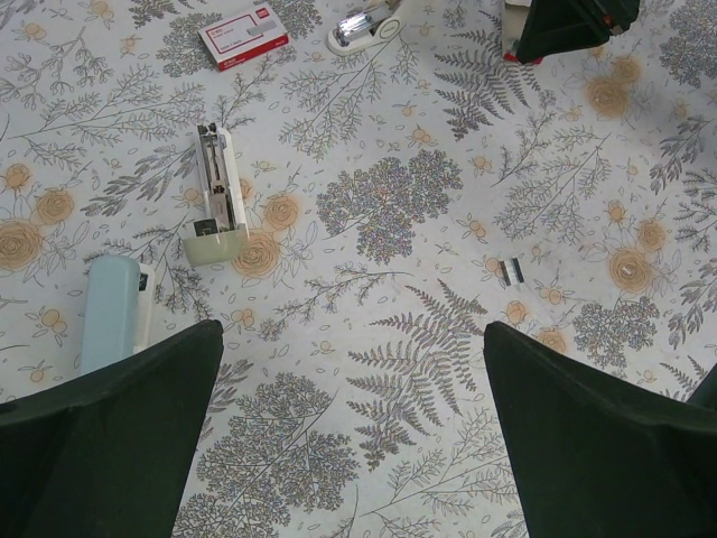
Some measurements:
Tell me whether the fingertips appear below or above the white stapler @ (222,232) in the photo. In the photo, the fingertips are below the white stapler @ (222,232).
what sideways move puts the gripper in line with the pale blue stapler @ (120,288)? From here, 15.6 cm left.
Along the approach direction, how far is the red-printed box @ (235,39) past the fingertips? Something like 31.5 cm.
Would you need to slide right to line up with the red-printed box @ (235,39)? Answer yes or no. no
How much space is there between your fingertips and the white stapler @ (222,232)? My estimate: 18.0 cm.
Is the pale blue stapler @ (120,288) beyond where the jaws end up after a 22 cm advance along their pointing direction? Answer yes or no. no
